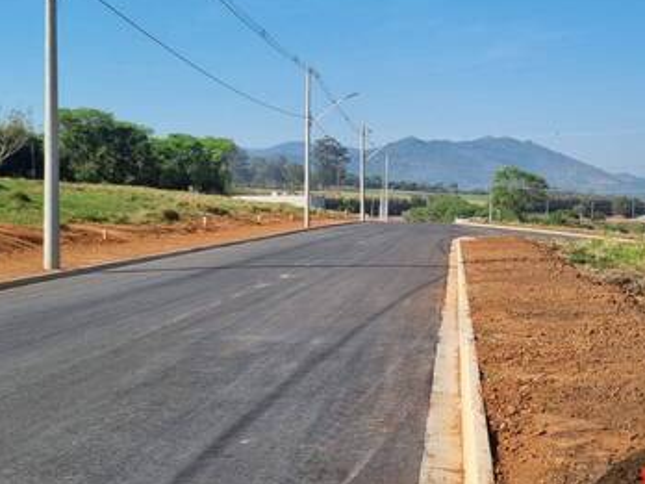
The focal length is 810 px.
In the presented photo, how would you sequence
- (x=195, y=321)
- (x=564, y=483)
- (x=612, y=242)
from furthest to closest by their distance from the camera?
1. (x=612, y=242)
2. (x=195, y=321)
3. (x=564, y=483)

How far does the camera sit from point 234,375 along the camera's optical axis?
8383 millimetres

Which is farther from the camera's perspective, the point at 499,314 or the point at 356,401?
the point at 499,314

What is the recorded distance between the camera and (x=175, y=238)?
3366 centimetres

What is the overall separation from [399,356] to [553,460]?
177 inches

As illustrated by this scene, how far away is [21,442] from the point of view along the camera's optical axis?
6.17 meters

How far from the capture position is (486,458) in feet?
17.3

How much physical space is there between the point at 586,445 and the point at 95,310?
9402mm

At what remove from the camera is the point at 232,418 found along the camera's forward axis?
682 centimetres

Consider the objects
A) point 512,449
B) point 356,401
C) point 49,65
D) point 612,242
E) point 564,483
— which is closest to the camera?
point 564,483

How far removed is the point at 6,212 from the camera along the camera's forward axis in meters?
34.7

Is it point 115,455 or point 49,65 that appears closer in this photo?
point 115,455

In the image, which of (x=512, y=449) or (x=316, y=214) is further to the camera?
(x=316, y=214)

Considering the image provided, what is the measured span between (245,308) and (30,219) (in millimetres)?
22055

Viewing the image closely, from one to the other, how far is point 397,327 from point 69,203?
127 ft

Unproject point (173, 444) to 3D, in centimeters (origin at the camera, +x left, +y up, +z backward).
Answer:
(107, -146, -612)

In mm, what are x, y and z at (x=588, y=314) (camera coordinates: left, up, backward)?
(-3862, -1053, -11574)

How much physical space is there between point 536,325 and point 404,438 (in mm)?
5029

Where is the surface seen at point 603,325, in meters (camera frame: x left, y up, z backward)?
(-3.69, -1.10, -10.48)

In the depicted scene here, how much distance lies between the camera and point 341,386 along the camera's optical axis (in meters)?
8.01

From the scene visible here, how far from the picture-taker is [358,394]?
25.4 feet

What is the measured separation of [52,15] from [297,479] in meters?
16.8

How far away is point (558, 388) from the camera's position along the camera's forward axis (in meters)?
7.17
